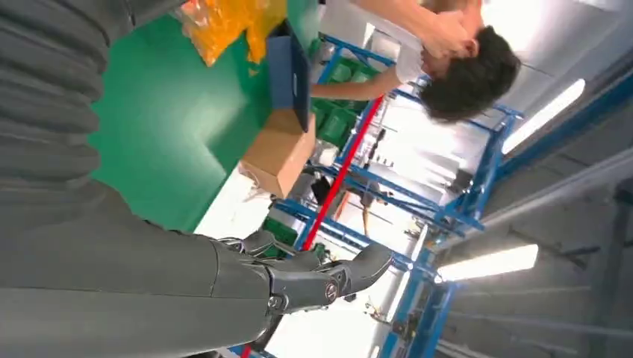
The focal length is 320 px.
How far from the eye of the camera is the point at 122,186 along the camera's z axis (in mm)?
496

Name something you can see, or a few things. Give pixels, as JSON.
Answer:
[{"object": "grey ribbed cover", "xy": [52, 89]}]

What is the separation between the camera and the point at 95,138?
0.41 meters
